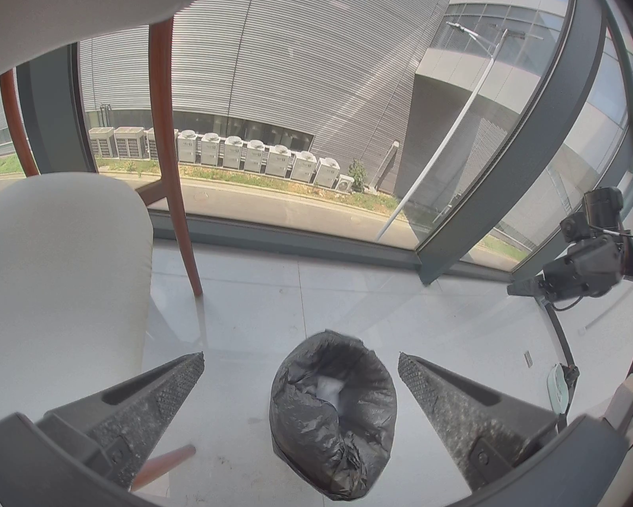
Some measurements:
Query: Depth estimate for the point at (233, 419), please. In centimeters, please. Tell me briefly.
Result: Somewhere near 37.4 cm.
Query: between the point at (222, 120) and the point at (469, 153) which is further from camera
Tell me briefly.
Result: The point at (469, 153) sits farther back.
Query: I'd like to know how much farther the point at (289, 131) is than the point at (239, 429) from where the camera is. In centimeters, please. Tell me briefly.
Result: About 14.4 cm.
